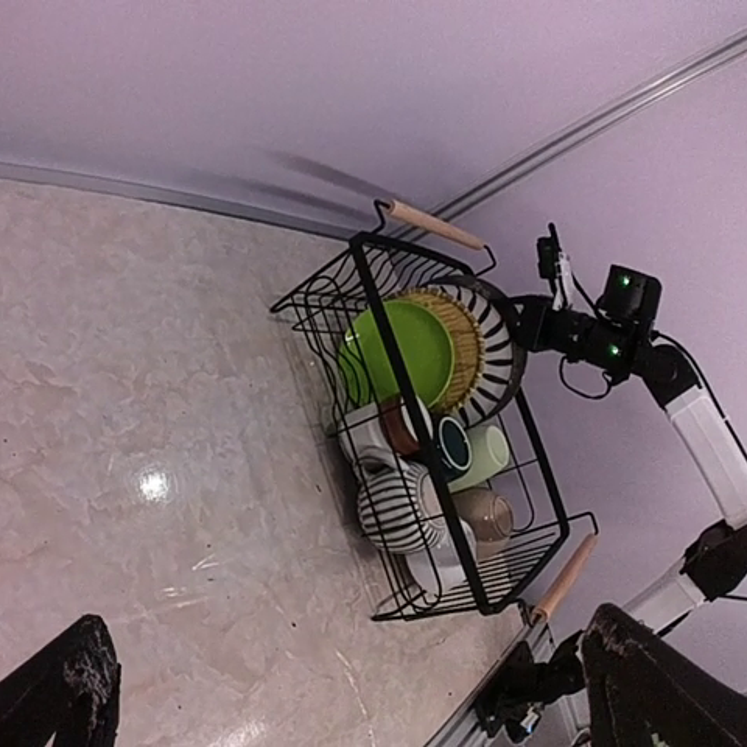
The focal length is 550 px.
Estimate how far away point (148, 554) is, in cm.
41.8
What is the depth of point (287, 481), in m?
0.573
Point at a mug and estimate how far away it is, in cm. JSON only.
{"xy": [399, 512], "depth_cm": 56.2}
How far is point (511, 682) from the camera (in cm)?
69.9
